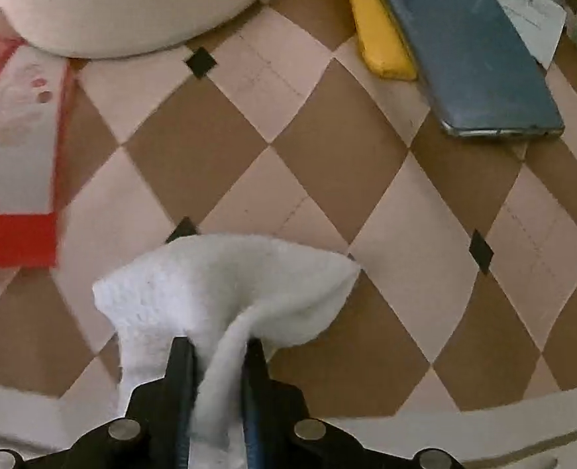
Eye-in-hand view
Say the depth of the chequered bench at <352, 167>. 15.3 cm
Is the soft white crumpled tissue at <226, 287> more in the foreground than point <358, 464>? nope
Looking at this photo, would you say point <471, 452> is nearer to the camera than point <269, 108>? yep
From where this photo was taken, how far away is point <446, 312>? 14.0 cm
From this vantage point, how far off is point <375, 239>? 14.5 cm
If I'm looking through this camera, how far away is point <525, 450>? 12.8 cm
